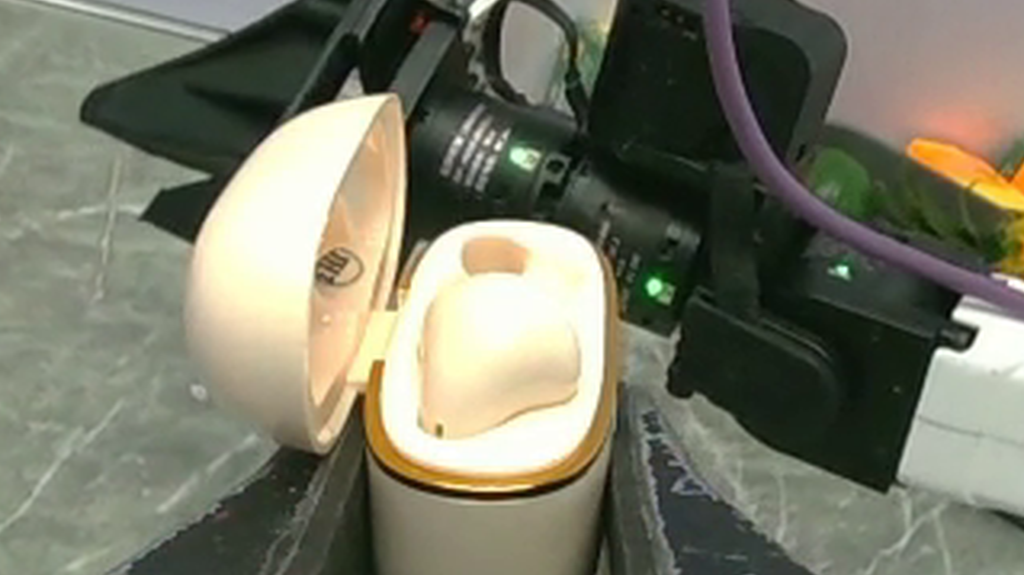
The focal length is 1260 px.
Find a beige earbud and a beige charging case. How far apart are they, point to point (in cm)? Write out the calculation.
Beige earbud: at (495, 342), depth: about 11.0 cm
Beige charging case: at (303, 319), depth: about 10.3 cm
Difference across the image: about 1.6 cm
Depth difference = 11.0 - 10.3 = 0.7 cm
Distance = sqrt(difference across the image^2 + depth difference^2) = sqrt(1.6^2 + 0.7^2) = 1.7 cm
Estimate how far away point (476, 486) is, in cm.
10.5
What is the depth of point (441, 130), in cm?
41.6
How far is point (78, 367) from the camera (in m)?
0.528
